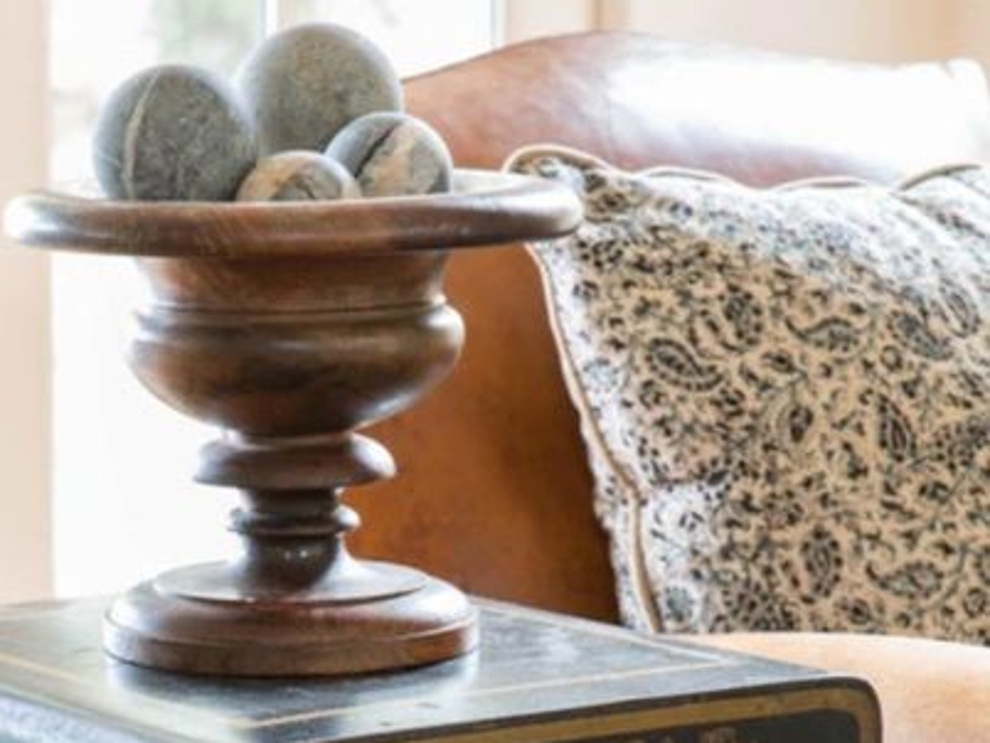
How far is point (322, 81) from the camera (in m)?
3.125
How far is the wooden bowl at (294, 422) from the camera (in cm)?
309.0
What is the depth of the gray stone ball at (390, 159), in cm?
308.0
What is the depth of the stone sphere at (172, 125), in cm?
305.1
